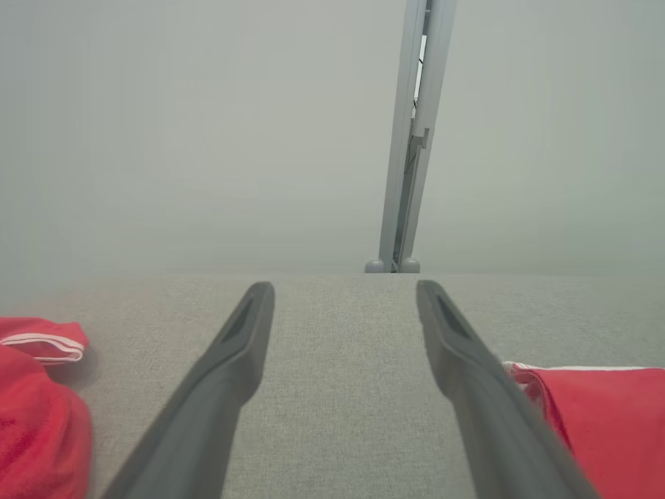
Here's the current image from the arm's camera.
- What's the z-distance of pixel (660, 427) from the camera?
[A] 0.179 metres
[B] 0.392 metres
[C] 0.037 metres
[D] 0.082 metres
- A
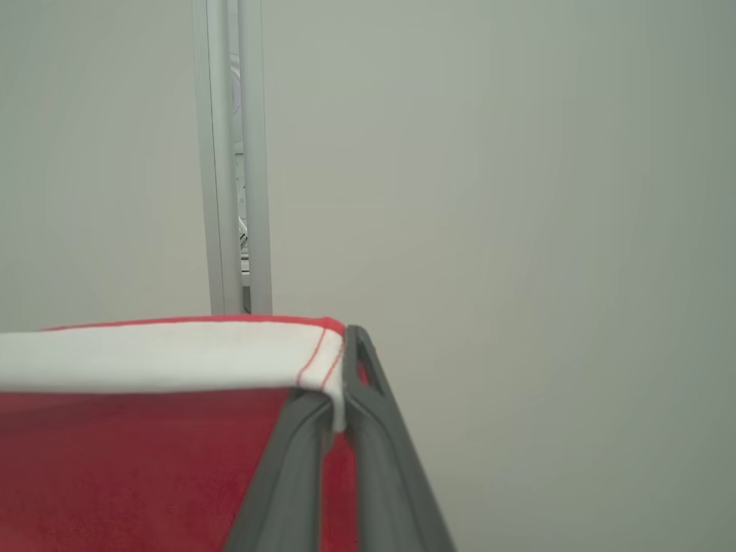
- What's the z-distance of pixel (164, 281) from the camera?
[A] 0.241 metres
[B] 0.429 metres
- B
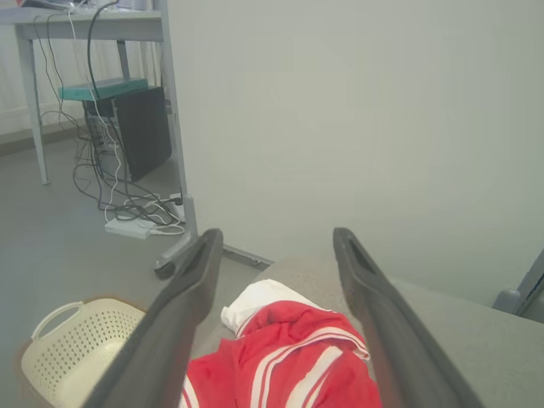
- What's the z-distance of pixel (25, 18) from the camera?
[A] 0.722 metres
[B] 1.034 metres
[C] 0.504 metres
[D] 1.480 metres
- B
